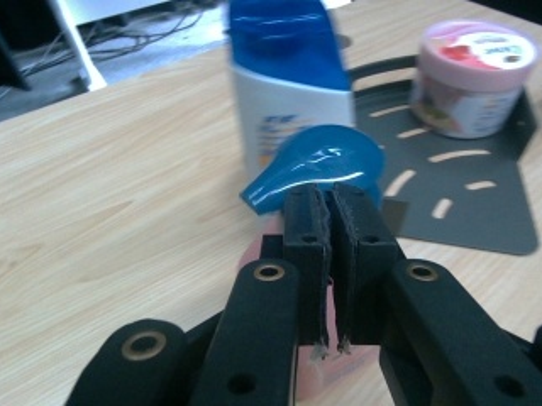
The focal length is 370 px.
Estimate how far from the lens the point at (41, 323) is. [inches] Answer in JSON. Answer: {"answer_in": 9.5}
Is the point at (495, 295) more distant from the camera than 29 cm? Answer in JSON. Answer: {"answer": false}
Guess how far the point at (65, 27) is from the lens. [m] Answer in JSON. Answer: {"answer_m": 1.405}
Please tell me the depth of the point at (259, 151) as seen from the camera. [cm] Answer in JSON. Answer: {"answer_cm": 18.2}
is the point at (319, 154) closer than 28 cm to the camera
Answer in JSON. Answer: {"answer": true}
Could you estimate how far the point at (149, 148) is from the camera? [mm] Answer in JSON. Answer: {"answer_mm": 355}
